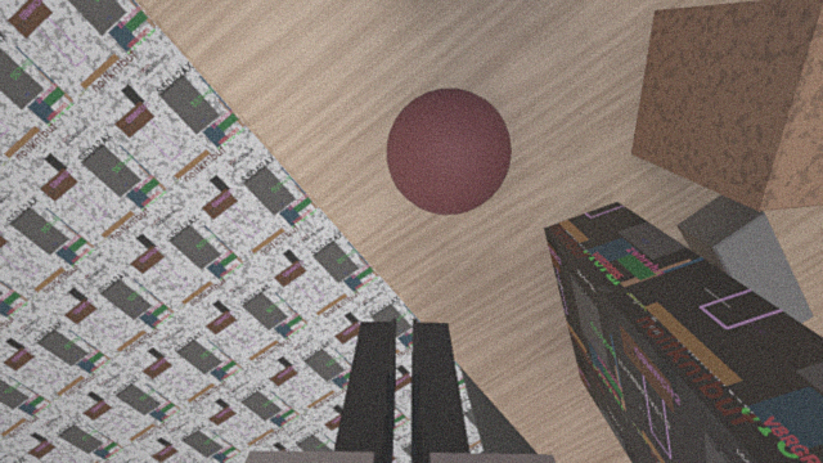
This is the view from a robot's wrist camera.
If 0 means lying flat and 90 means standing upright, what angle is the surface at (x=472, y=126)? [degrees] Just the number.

37

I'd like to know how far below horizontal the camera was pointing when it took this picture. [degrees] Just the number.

65

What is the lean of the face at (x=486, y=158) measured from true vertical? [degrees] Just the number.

65

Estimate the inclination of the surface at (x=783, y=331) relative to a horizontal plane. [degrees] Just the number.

90

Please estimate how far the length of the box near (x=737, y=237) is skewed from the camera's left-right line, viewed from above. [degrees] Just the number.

50

